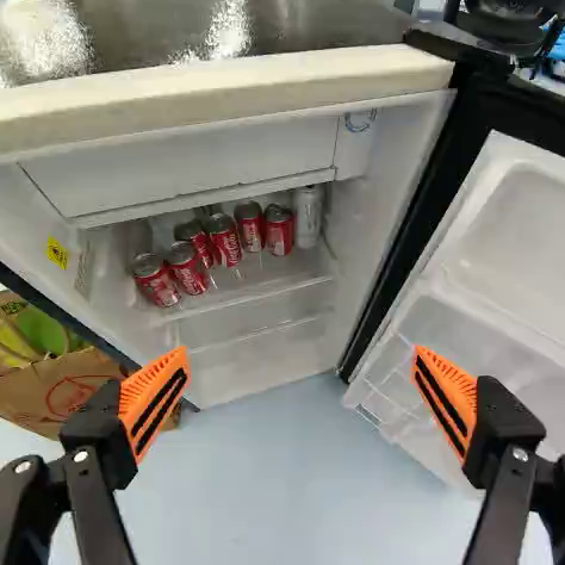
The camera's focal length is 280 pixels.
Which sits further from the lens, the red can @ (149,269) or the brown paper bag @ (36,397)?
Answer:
the brown paper bag
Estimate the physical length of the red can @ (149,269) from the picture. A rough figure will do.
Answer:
roughly 10 cm
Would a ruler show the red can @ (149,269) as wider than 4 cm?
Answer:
yes
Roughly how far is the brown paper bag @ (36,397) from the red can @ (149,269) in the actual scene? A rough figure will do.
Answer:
roughly 43 cm
